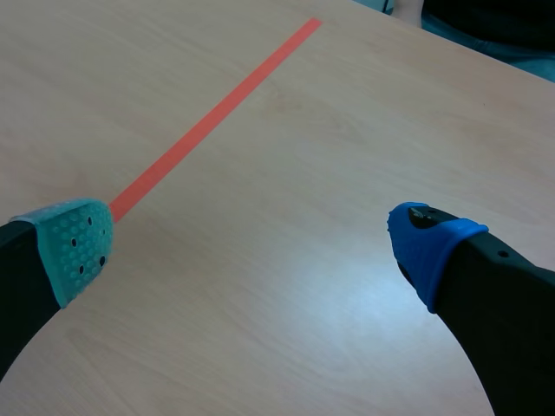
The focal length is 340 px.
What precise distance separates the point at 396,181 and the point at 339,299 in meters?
0.15

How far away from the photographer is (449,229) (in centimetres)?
9.1

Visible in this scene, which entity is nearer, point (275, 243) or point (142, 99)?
point (275, 243)

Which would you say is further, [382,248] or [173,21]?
[173,21]

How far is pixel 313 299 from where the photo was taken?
0.30 m

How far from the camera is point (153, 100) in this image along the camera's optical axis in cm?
39.9

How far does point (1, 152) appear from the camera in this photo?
34.0 centimetres

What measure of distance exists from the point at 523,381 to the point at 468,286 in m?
0.02

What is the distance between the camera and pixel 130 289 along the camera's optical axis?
0.28 metres

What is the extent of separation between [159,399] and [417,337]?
21.4cm

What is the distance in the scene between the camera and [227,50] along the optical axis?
1.517ft

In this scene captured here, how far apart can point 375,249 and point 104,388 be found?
0.25m

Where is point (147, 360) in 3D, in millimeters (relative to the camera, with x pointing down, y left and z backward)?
(118, 104, -259)

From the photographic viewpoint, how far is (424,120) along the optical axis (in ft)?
1.43

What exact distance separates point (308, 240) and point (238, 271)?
0.238 ft

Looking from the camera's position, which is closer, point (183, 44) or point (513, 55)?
point (183, 44)

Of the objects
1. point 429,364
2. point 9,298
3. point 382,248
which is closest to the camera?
point 9,298

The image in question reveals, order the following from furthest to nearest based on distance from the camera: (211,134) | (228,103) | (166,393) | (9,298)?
(228,103)
(211,134)
(166,393)
(9,298)

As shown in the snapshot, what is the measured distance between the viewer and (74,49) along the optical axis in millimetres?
432

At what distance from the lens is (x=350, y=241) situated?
33.2cm

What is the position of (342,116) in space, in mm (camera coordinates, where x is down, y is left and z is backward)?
(-111, -73, -421)

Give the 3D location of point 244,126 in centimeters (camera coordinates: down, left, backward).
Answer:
(-9.2, 4.4, -39.4)

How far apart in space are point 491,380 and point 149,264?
275 millimetres
